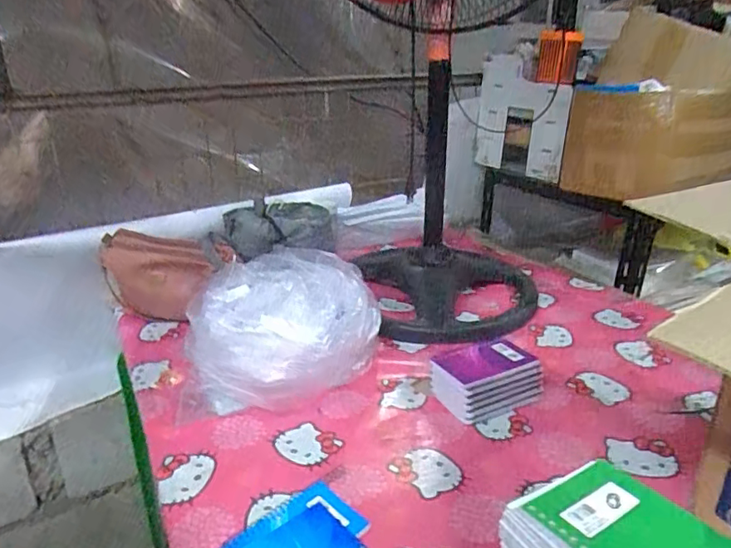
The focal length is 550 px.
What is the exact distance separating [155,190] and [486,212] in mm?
884

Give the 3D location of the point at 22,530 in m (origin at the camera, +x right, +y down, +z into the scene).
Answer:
(-0.676, 0.504, 1.090)

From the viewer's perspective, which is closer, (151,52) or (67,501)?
(67,501)

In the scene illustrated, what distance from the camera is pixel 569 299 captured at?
1.08 m

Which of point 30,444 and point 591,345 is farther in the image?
point 30,444

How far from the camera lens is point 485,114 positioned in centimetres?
137.4

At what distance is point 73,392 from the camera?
105.9cm

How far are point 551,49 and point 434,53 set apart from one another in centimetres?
41.4

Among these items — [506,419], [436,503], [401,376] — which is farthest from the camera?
[401,376]

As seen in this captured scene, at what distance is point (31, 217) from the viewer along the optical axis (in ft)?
3.45

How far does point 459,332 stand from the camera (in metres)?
0.94

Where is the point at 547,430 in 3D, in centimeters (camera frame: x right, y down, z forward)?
(23.8, 20.4, 72.2)

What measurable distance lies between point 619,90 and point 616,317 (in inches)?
16.47

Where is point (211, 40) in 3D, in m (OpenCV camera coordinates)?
(-0.385, -0.584, 1.384)

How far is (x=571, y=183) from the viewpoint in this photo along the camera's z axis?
4.138 ft

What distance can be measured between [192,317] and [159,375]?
0.12 metres

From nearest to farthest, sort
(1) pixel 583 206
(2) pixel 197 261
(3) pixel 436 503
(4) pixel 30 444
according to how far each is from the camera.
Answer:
(3) pixel 436 503, (2) pixel 197 261, (4) pixel 30 444, (1) pixel 583 206

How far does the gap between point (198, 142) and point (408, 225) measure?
1.672 feet

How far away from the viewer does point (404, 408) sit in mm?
769

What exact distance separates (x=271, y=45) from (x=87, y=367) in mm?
1155

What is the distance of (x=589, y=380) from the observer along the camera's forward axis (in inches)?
32.46

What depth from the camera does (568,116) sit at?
3.720 ft

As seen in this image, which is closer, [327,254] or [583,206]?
[327,254]
